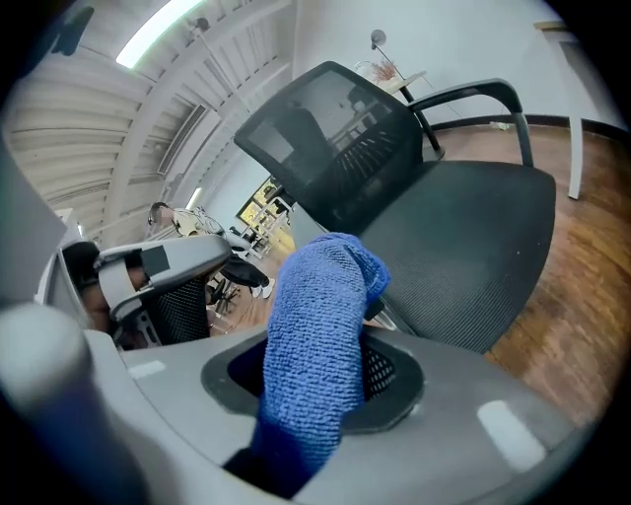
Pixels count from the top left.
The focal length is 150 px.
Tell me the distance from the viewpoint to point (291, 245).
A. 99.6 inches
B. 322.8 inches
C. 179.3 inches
A
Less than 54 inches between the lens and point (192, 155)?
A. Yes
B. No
B
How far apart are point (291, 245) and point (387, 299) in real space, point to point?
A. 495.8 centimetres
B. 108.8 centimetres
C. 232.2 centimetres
C
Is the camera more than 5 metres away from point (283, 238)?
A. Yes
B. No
B
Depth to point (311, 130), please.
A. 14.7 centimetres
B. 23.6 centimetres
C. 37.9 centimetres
C
